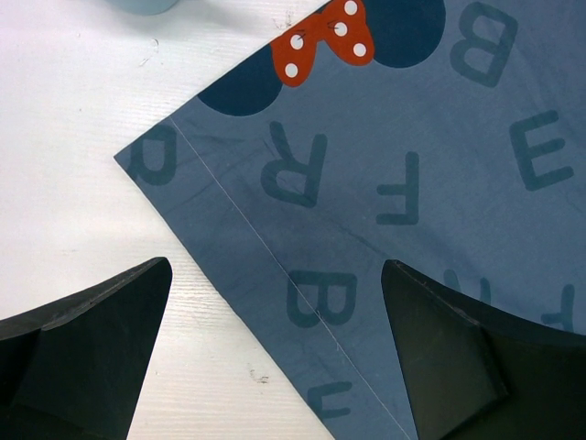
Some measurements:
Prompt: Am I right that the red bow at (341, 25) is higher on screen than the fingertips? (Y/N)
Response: Y

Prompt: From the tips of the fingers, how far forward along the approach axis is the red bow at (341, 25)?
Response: 0.198 metres

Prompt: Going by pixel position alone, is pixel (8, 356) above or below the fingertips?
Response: below

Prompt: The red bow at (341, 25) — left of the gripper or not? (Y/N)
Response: N

